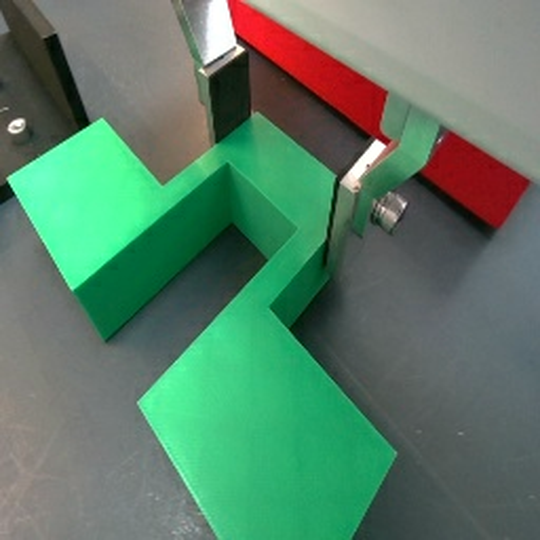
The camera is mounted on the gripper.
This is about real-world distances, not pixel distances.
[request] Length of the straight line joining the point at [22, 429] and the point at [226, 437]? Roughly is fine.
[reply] It comes to 8 cm.
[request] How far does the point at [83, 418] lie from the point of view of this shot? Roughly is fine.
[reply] The point at [83, 418] sits about 12 cm away.
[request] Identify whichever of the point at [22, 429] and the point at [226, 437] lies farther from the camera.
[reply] That's the point at [22, 429].
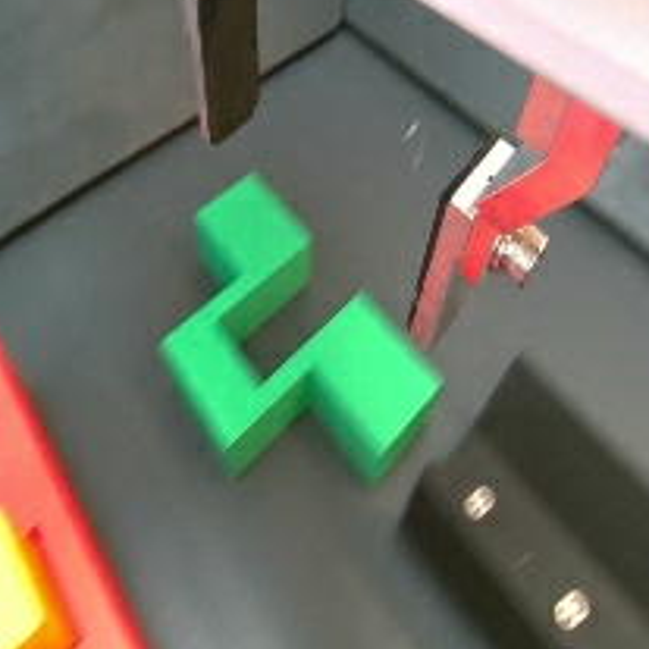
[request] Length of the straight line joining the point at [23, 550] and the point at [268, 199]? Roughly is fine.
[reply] It comes to 20 cm.
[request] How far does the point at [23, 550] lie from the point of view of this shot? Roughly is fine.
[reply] The point at [23, 550] sits about 17 cm away.
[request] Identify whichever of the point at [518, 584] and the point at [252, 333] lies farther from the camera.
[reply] That's the point at [252, 333].
